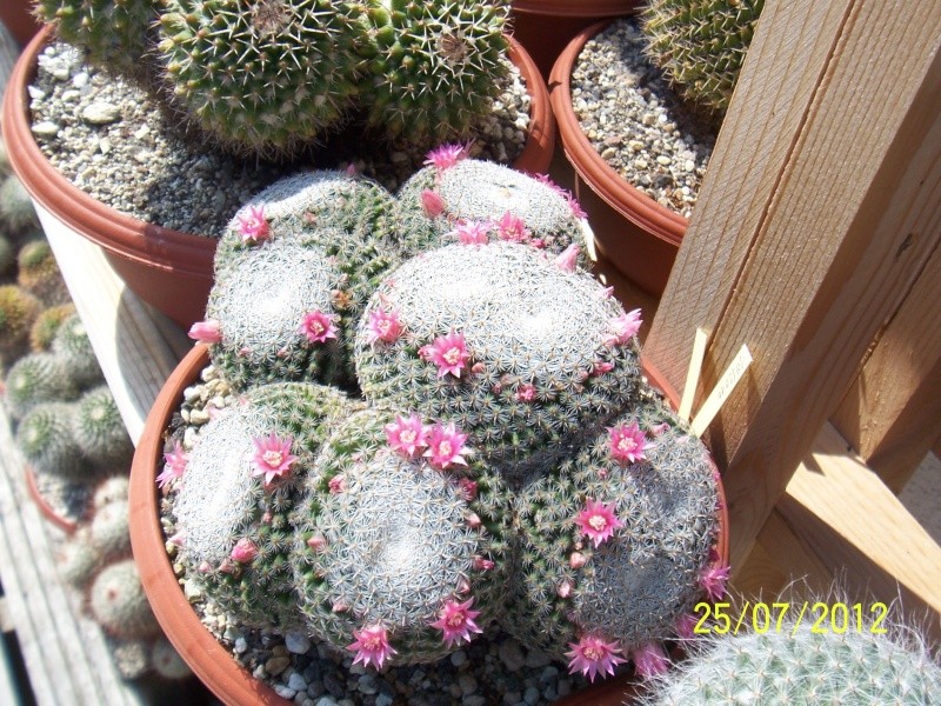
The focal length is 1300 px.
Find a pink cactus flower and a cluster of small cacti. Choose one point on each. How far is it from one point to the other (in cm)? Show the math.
Pink cactus flower: pixel (593, 657), depth: about 38.2 cm
Cluster of small cacti: pixel (440, 439), depth: about 36.5 cm
Offset in the image plane: about 7.9 cm
Depth offset = 38.2 - 36.5 = 1.7 cm
Straight-line distance = sqrt(offset in the image plane^2 + depth offset^2) = sqrt(7.9^2 + 1.7^2) = 8.1 cm
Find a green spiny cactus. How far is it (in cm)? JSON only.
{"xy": [500, 351], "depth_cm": 37.3}
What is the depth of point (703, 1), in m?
0.512
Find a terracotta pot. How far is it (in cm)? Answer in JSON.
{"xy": [611, 194], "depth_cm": 51.5}
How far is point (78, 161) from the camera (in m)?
0.526
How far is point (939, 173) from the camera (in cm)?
35.3
